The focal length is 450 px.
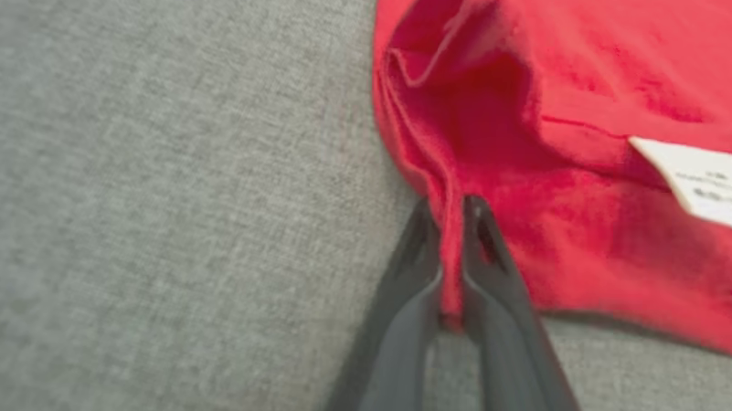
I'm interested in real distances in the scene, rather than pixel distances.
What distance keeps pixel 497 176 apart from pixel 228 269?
0.202ft

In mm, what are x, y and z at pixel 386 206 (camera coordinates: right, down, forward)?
(5, 0, 97)

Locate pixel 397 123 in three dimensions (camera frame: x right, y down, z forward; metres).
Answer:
(0.007, -0.019, 0.103)

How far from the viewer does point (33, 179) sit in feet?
0.285

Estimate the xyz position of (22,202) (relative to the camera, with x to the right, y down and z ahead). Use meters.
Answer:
(-0.059, -0.001, 0.085)

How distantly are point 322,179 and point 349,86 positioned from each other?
0.027 m

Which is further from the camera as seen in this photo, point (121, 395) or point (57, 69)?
point (57, 69)

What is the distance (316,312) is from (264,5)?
7.8 centimetres

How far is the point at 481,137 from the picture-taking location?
104 millimetres

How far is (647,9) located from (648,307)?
129mm

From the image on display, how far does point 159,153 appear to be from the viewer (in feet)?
0.305

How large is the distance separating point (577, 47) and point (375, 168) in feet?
0.277

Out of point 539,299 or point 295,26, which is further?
point 295,26

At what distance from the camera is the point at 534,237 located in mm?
98

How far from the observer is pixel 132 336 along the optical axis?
0.080 m

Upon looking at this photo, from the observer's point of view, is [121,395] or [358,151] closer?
[121,395]

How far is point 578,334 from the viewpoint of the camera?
0.094 m

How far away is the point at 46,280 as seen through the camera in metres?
0.081

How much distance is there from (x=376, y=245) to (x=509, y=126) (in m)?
0.043

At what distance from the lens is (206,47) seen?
10.6 cm

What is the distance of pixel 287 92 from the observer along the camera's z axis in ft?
0.344
